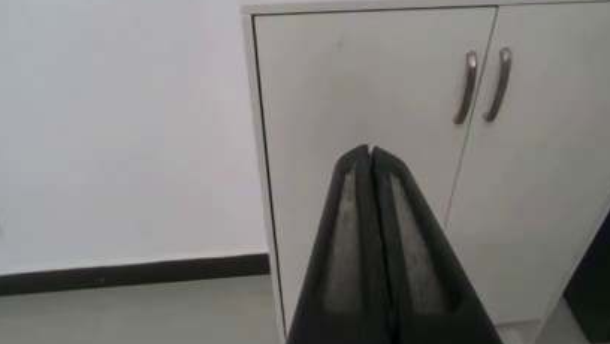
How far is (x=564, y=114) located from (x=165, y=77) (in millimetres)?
557

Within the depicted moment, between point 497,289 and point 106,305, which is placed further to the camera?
point 106,305

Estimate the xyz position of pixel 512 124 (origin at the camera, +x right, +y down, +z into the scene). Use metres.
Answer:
(0.234, -0.053, 0.546)

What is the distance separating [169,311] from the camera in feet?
3.334

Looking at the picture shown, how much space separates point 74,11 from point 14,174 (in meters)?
0.331

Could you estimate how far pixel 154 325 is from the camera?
99.7 cm

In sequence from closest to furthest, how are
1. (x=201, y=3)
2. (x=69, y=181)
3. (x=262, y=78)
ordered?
(x=262, y=78) → (x=201, y=3) → (x=69, y=181)

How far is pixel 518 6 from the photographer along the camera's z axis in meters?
0.455

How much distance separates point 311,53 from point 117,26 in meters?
0.381

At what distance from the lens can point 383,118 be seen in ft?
1.696

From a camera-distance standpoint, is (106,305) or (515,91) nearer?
(515,91)

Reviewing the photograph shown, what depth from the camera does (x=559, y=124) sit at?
554mm

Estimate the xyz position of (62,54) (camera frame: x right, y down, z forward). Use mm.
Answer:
(-351, -169, 730)

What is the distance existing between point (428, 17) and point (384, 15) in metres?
0.042

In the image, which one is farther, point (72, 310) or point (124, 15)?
point (72, 310)

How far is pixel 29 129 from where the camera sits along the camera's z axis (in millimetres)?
804

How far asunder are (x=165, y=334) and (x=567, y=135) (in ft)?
2.659

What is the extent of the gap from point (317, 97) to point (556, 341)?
0.788 metres

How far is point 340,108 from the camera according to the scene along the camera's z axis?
0.500 metres

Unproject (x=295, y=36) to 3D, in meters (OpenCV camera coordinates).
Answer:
(-0.009, -0.121, 0.443)

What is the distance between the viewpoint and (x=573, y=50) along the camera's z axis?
492 millimetres

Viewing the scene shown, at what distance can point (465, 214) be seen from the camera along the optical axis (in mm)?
639

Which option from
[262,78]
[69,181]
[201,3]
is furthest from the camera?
[69,181]
